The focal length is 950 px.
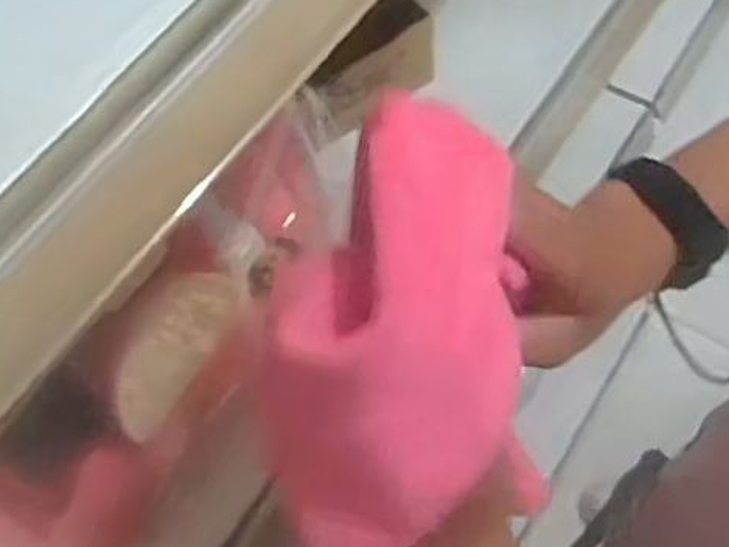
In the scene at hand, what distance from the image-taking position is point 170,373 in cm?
54.3

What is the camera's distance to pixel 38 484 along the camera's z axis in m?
0.502

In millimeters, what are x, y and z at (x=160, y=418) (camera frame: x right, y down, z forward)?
(-113, 81, 541)

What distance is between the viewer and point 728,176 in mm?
490

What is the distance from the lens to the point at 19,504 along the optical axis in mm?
497

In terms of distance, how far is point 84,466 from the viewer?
1.703 feet

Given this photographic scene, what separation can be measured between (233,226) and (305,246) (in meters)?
0.047

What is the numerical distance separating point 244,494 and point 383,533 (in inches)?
9.96

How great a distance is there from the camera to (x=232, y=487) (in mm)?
570

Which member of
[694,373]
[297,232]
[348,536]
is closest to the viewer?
[348,536]

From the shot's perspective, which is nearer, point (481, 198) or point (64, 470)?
point (481, 198)

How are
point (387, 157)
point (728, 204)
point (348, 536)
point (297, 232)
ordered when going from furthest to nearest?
1. point (297, 232)
2. point (728, 204)
3. point (348, 536)
4. point (387, 157)

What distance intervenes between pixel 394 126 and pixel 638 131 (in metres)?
1.000

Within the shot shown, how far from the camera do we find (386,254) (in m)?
0.285

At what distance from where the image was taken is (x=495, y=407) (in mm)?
320

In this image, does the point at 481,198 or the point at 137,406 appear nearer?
the point at 481,198

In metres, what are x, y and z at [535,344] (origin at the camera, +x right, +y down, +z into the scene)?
(0.072, 0.030, 0.401)

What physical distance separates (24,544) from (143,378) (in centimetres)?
10.1

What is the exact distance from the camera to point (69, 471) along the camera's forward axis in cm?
51.3

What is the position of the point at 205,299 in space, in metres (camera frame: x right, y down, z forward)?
(-0.090, 0.014, 0.549)

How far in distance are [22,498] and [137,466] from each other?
0.204ft

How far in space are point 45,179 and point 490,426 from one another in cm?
16.1

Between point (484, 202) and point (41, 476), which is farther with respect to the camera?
point (41, 476)
